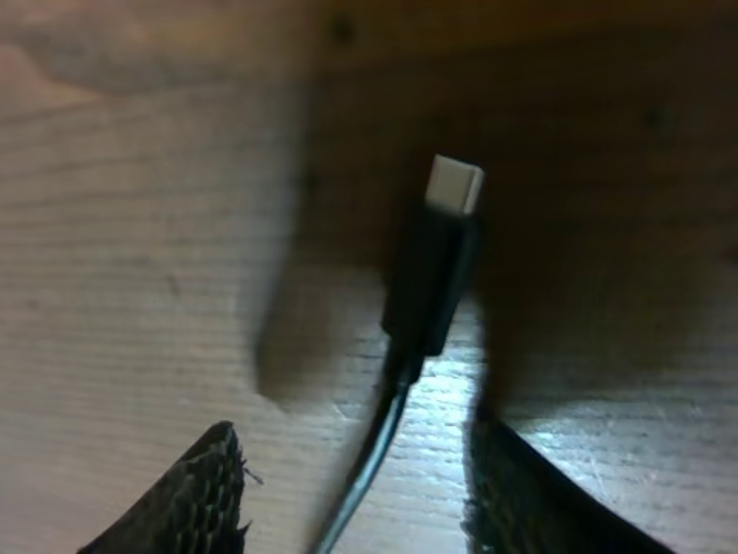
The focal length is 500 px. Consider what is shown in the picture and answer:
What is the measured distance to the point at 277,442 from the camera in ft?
0.360

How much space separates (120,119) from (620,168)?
79mm

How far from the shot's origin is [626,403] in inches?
3.34

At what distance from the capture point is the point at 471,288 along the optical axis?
0.272ft

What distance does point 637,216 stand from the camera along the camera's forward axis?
2.85 inches

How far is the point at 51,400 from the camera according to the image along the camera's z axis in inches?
4.89

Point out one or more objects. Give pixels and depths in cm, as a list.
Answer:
- charger [437,262]: 7.9 cm

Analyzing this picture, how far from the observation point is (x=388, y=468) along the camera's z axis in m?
0.105

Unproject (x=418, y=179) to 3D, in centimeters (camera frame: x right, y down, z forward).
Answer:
(0.8, -1.5, 7.7)

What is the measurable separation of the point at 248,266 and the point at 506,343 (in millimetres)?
48

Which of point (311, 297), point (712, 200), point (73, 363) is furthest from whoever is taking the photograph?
point (73, 363)

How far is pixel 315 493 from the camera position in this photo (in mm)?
114

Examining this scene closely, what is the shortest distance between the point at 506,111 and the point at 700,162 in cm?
2.6

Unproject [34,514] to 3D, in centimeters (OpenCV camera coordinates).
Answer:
(-10.7, 7.6, 15.3)

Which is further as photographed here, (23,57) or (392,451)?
(392,451)

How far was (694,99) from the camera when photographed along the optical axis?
0.065 metres

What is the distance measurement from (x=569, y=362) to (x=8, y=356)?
130 mm

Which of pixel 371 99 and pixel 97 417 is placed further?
pixel 97 417
